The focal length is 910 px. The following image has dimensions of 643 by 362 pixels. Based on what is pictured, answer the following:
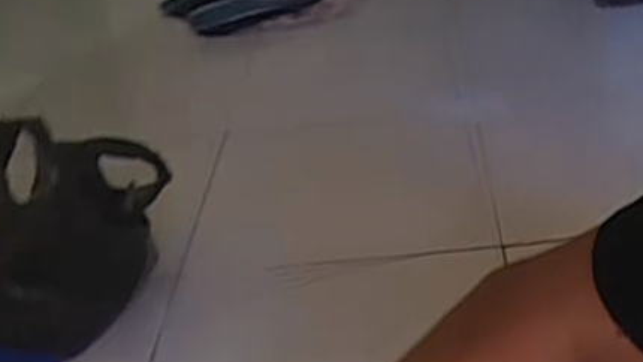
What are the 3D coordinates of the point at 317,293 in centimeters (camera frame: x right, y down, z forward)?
(-0.3, 12.9, 103.8)

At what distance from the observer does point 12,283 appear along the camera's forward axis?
968 millimetres

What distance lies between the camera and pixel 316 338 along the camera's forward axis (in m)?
1.038

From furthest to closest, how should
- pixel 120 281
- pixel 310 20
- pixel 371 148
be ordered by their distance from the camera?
pixel 310 20 > pixel 371 148 > pixel 120 281

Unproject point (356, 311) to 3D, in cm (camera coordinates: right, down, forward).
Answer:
(4.1, 15.1, 104.2)

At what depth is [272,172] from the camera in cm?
135.9

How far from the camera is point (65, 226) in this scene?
95.8 centimetres

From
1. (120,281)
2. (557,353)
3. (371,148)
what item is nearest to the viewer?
(557,353)

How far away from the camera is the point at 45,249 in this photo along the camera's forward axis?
0.963 meters

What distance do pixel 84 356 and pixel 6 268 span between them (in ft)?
0.400

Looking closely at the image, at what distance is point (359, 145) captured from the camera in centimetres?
130.7

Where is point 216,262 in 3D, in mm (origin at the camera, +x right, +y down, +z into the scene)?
(-122, 96, 1076)

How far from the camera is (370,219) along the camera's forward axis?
1414 mm

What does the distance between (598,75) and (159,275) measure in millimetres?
824

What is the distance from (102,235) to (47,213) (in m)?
0.063

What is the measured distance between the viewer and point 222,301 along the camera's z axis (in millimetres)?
1056

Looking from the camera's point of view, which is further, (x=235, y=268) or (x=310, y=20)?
(x=310, y=20)

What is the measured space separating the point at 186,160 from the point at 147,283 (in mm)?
358

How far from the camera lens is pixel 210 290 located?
1.058 m

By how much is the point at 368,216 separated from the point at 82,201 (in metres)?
0.556

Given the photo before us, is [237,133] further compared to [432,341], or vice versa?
[237,133]

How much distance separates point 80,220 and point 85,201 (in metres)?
0.024

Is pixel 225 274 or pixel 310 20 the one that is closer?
pixel 225 274
